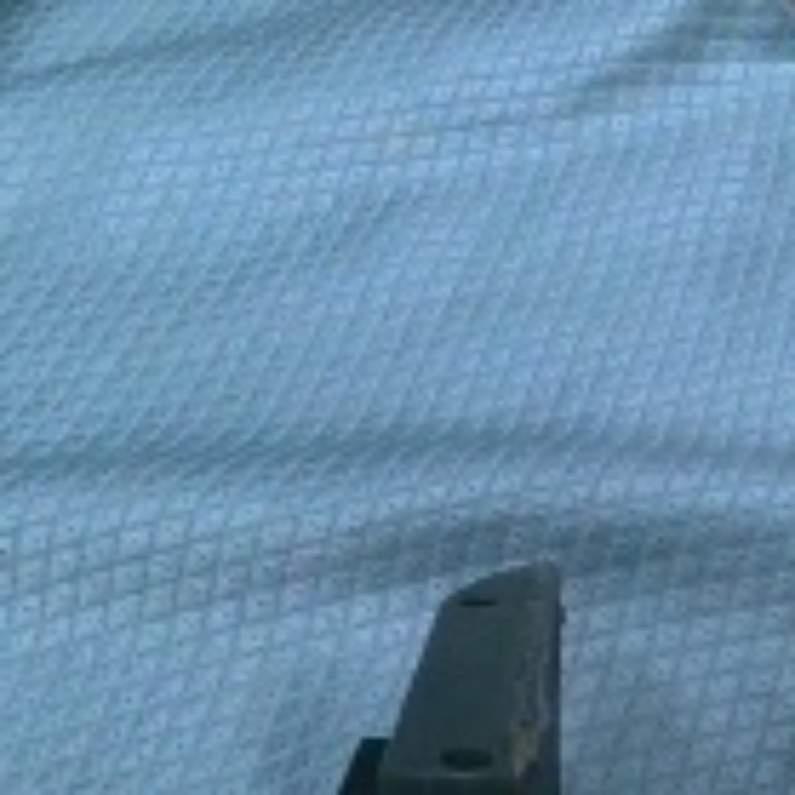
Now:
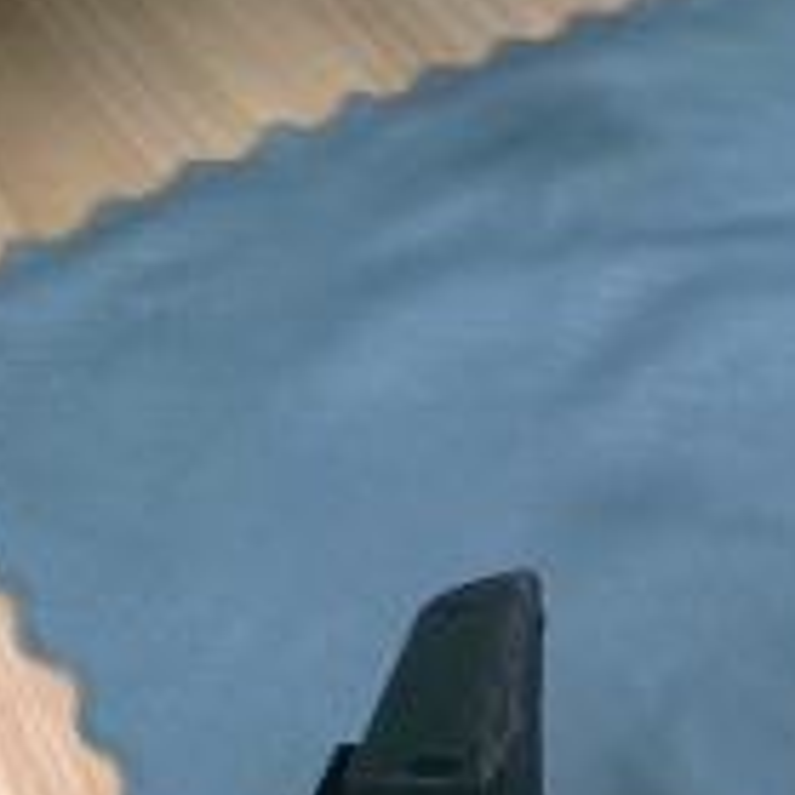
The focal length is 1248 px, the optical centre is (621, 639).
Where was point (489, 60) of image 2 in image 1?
out of view
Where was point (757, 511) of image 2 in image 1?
out of view
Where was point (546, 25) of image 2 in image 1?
out of view
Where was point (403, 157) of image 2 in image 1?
out of view
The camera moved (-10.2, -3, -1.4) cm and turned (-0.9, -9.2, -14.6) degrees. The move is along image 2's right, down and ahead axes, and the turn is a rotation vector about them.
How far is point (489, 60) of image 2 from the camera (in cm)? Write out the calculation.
Match in image 1: out of view, so can't triangulate
Depth by eye ~ 20.1 cm
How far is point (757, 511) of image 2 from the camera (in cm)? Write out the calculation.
Match in image 1: out of view, so can't triangulate
Depth by eye ~ 15.9 cm
